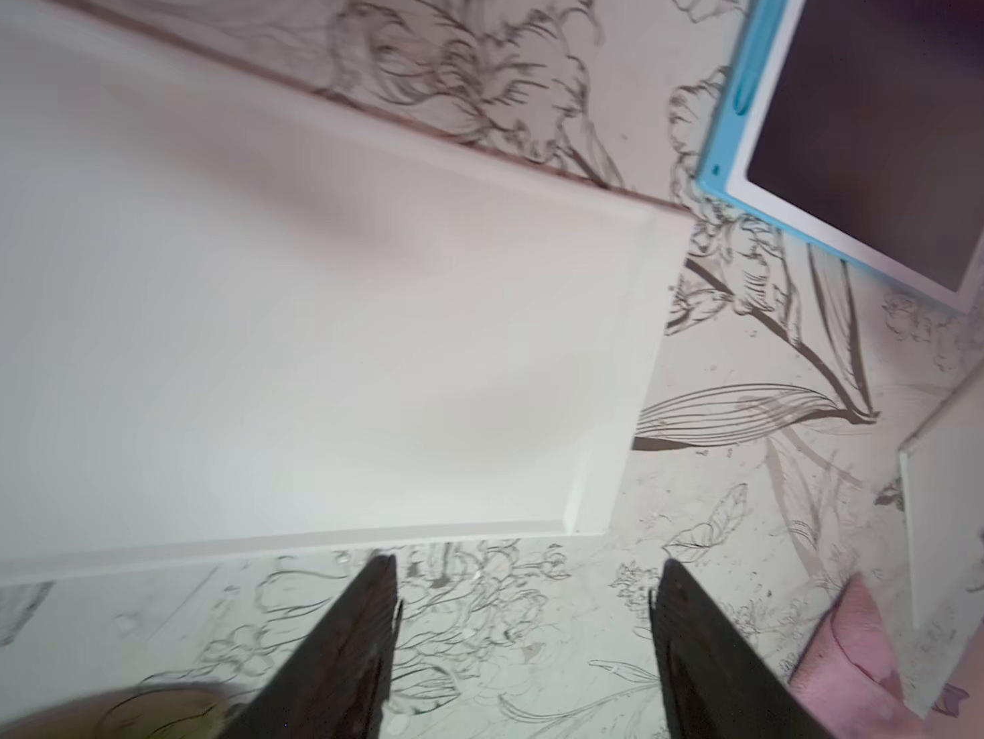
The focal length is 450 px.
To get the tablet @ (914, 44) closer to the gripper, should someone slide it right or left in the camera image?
left
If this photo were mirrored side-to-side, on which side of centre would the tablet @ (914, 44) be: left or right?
left
